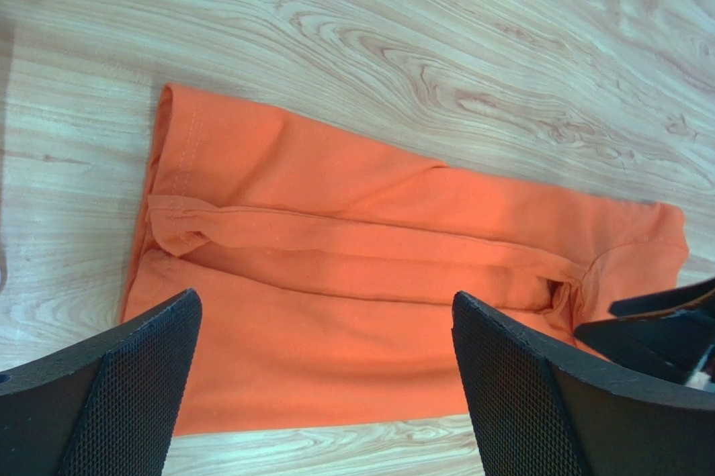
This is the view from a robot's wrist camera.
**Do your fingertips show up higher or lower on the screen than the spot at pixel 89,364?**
higher

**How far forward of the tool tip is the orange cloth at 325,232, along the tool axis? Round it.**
roughly 12 centimeters

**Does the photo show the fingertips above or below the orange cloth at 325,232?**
below

